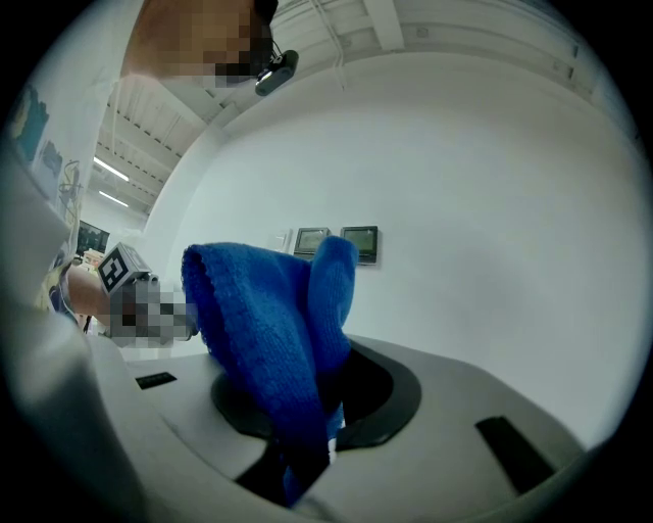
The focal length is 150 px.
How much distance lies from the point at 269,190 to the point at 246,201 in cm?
13.7

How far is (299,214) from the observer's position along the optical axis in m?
0.45

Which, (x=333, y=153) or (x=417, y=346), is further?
(x=333, y=153)

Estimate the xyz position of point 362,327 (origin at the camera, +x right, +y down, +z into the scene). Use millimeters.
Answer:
(67, 129, 271)

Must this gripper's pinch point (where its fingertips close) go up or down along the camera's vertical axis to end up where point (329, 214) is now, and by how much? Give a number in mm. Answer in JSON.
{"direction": "up", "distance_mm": 173}

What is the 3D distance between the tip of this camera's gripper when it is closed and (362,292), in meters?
0.20

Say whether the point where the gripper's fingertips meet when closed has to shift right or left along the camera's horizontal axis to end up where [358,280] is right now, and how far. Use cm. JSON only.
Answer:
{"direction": "right", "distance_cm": 7.1}

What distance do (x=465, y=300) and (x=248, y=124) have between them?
1.70 m

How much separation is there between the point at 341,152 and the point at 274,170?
11.66 inches

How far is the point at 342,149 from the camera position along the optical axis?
1.516 ft

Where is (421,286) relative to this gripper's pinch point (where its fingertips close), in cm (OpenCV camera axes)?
(17.5, -0.4, 13.9)

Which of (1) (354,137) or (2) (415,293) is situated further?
(1) (354,137)

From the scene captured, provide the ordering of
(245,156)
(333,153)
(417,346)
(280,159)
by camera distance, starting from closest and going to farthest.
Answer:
1. (417,346)
2. (333,153)
3. (280,159)
4. (245,156)

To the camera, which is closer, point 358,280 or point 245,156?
point 358,280

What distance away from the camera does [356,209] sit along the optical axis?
368mm

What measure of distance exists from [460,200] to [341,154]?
38.3 centimetres

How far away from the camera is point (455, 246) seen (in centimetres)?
23.7

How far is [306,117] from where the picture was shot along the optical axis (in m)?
0.66

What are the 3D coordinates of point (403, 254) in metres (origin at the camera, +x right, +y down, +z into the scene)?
(0.148, -0.007, 0.281)

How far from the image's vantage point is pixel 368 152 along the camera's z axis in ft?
1.35

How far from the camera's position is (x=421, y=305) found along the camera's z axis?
0.771 ft

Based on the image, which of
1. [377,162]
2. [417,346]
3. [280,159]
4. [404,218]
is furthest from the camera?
[280,159]

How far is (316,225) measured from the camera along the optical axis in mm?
410

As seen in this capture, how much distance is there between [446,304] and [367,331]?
0.15 m

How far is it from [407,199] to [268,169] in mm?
595

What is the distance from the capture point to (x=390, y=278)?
27.8 centimetres

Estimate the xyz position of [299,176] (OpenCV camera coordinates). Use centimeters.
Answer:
(-9.7, -29.3, 50.5)
